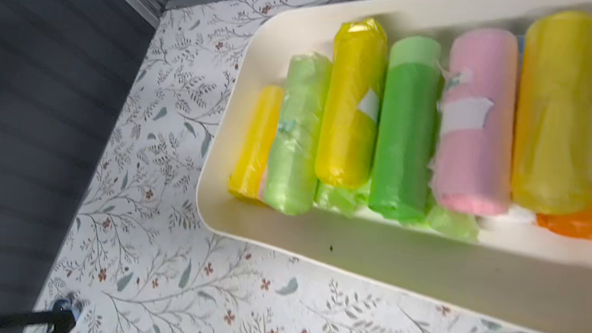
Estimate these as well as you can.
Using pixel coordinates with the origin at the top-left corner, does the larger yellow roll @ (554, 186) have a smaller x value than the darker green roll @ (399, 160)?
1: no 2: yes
1
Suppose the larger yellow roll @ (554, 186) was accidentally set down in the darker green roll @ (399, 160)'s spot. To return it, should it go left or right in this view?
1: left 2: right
2
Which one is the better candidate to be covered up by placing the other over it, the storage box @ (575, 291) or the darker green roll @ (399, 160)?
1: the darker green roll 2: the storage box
1
